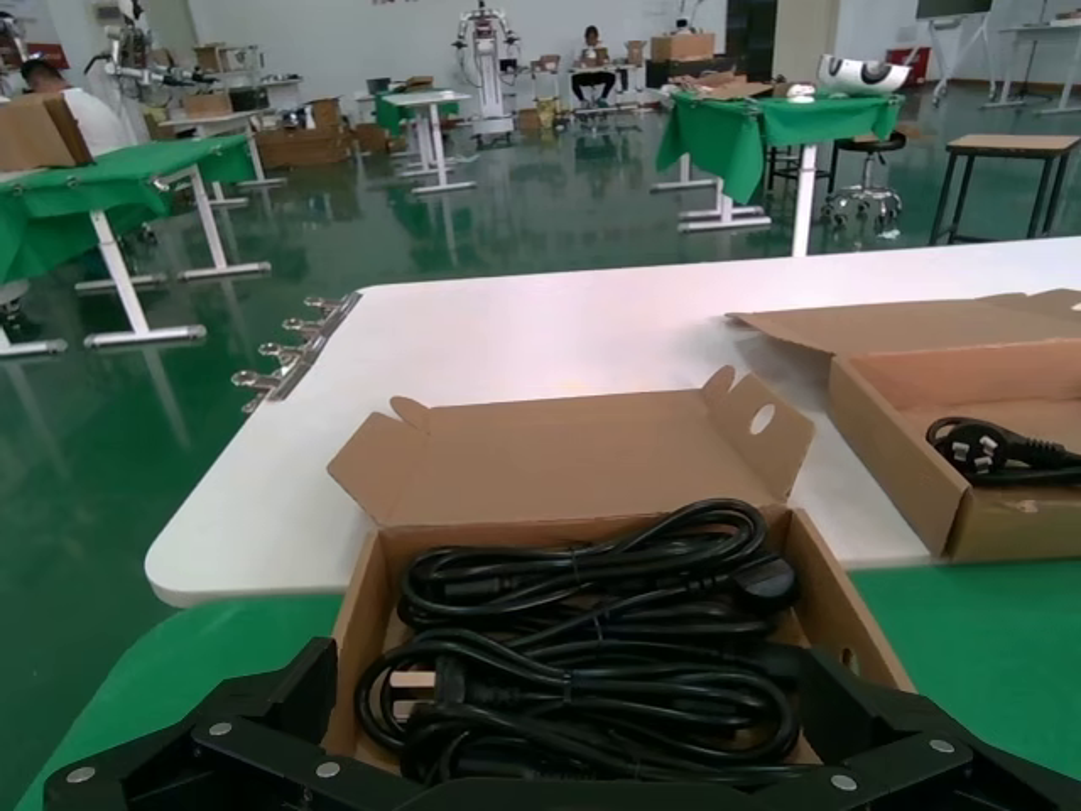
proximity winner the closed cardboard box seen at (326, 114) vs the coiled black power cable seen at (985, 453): coiled black power cable
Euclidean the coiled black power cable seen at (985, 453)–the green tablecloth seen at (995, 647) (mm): 142
